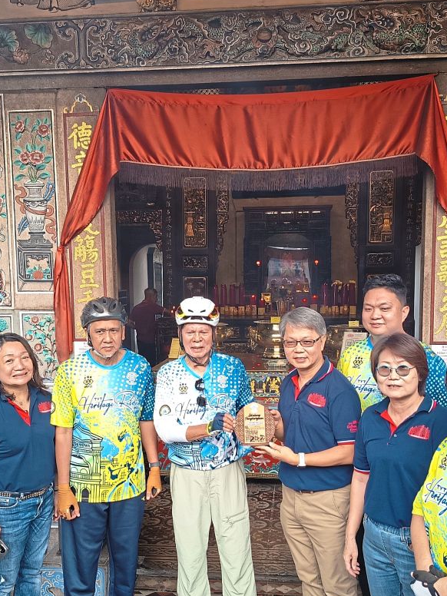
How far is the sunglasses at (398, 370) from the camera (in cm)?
239.5
